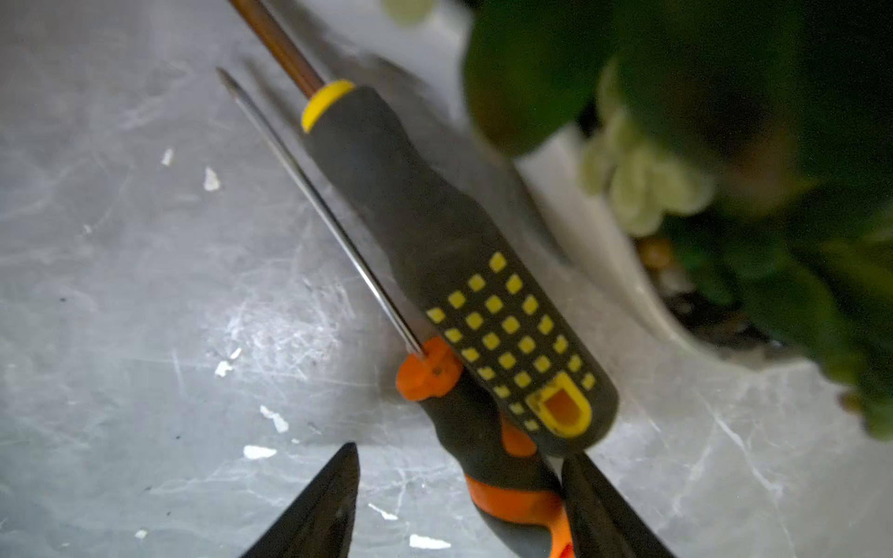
- What is the current distance between the fingertips and the screwdriver near (513, 483) (inches)?
= 0.8
